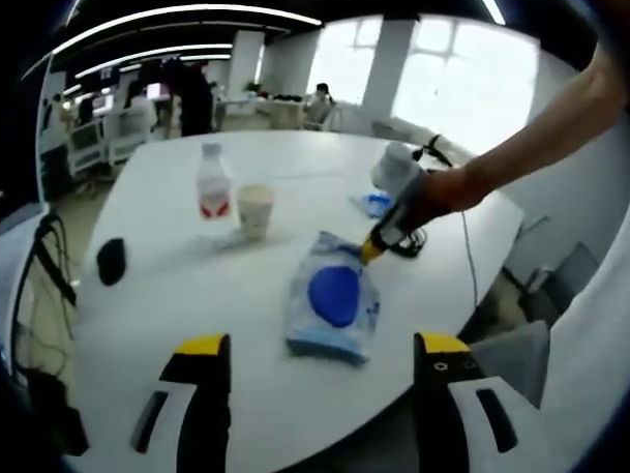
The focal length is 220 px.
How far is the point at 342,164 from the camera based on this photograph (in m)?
0.797

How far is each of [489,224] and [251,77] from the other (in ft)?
19.531

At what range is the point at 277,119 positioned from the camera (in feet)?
10.623

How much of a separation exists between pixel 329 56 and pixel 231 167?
14.067 feet

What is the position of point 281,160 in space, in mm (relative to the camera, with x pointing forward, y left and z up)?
(715, 114, 257)

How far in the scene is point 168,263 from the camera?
0.299m

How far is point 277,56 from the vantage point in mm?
4556

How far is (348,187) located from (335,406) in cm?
55.4

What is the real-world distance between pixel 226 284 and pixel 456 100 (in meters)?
2.865

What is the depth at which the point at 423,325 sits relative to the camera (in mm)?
294

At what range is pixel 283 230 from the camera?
1.378 ft

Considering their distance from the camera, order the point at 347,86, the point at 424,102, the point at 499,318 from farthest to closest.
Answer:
the point at 347,86 → the point at 424,102 → the point at 499,318

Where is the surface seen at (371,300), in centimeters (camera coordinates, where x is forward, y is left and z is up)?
(31.3, -8.5, -9.6)

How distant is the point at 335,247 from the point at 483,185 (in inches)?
10.12

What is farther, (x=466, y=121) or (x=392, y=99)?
(x=392, y=99)

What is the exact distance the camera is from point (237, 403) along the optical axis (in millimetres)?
175

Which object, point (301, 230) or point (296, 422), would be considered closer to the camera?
point (296, 422)

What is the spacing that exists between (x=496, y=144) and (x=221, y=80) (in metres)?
5.855

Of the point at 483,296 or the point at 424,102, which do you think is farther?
the point at 424,102

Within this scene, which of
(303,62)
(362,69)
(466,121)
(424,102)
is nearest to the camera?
(466,121)

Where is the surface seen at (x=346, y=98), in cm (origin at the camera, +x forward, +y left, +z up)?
(331.2, -52.4, 242.8)

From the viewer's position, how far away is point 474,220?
0.663m

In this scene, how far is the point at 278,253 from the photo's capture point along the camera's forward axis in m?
0.369
